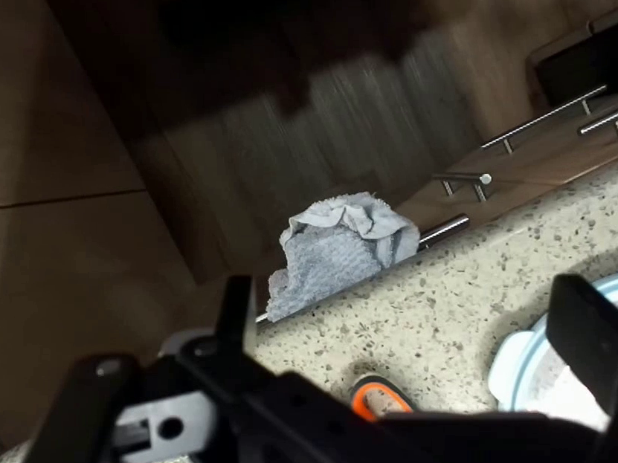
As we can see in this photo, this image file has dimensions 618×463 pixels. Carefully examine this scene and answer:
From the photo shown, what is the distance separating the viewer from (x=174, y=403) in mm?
111

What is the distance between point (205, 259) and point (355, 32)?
22.62 inches

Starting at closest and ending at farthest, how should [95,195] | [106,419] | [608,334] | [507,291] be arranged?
[106,419]
[608,334]
[507,291]
[95,195]

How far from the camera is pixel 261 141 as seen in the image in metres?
1.162

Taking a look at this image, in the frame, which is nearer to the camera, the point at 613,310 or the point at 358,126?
the point at 613,310

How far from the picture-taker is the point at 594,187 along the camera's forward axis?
33.3 cm

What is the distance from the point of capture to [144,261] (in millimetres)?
873

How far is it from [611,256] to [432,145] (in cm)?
86.0

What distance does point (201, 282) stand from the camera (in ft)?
3.720

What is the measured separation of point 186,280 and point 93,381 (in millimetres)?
968

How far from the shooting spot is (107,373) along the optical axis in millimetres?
104

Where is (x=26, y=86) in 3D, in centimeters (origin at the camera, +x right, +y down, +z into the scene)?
(-39.4, -20.2, 76.2)

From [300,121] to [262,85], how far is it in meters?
0.109

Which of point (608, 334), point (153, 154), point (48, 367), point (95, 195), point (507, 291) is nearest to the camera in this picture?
point (608, 334)

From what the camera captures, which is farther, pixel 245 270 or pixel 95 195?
pixel 245 270

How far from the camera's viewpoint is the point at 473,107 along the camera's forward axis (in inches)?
45.73

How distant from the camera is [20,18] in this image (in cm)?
87.6

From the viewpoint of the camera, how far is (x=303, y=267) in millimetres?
413

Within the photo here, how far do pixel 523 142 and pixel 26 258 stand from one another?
698mm

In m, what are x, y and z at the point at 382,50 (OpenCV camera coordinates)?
(0.153, -0.377, 1.148)

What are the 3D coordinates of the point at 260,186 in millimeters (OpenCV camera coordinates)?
(-104, -95, 1172)

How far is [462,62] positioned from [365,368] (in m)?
0.965

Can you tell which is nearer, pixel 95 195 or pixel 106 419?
pixel 106 419
